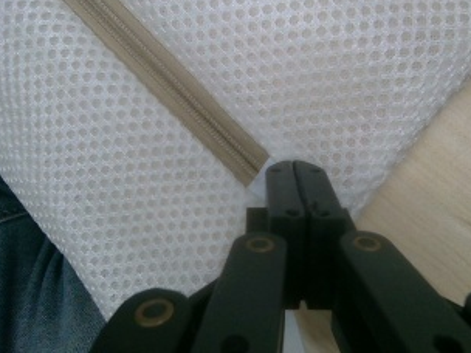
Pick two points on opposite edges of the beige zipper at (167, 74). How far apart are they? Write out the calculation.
Physical size ≈ 1.4 cm
Edge pixels: (150, 92), (179, 64)
Size in pixels = √((179 - 150)² + (92 - 64)²) = 40 px
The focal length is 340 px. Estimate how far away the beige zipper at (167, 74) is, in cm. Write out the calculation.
Depth = focal length × physical size / size in pixels = 340 × 1.4 / 40 = 11.9 cm
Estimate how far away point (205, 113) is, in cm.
11.6
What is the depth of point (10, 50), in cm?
12.3
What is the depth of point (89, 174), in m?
0.119
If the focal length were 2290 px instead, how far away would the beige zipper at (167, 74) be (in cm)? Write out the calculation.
Depth = focal length × physical size / size in pixels = 2290 × 1.4 / 40 = 80.2 cm
